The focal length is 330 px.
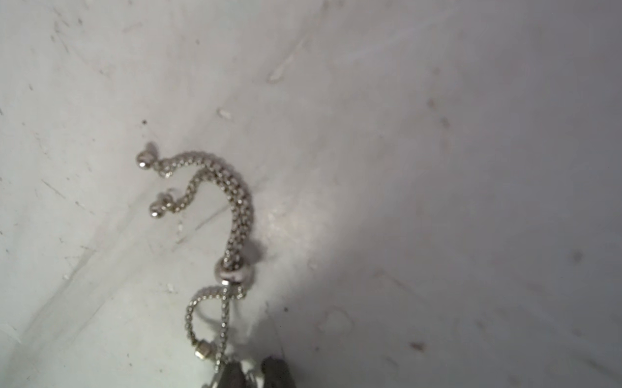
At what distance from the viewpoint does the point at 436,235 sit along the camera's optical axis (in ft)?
0.221

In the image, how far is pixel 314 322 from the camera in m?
0.086

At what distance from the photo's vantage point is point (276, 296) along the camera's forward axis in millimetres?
88

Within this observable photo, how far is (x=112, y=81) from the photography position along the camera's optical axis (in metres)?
0.080

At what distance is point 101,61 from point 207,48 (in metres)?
0.035

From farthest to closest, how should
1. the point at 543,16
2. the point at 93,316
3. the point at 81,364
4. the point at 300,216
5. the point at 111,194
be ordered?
the point at 81,364
the point at 93,316
the point at 111,194
the point at 300,216
the point at 543,16

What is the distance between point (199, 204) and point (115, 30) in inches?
1.78

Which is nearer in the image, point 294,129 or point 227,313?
point 294,129

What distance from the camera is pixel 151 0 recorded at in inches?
2.67

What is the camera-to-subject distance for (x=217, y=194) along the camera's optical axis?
0.081 metres

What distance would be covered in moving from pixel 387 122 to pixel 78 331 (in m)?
0.165

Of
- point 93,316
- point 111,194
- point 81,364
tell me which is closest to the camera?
point 111,194

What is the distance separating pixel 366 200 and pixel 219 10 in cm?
4.6

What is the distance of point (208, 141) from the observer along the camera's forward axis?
3.02 inches

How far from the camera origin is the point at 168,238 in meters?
0.095

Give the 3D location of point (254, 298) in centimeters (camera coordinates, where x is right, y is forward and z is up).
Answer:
(-1.6, 9.1, -2.7)

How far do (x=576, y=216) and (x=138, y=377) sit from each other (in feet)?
0.514

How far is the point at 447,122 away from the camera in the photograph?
0.195ft

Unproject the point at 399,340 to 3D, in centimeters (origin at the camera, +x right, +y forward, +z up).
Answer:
(1.9, 7.9, -3.1)

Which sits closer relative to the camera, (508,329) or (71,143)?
(508,329)

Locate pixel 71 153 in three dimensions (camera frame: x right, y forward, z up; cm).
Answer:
(-7.8, 9.6, 1.2)

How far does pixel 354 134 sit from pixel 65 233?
0.118m

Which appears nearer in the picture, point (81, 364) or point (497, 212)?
point (497, 212)
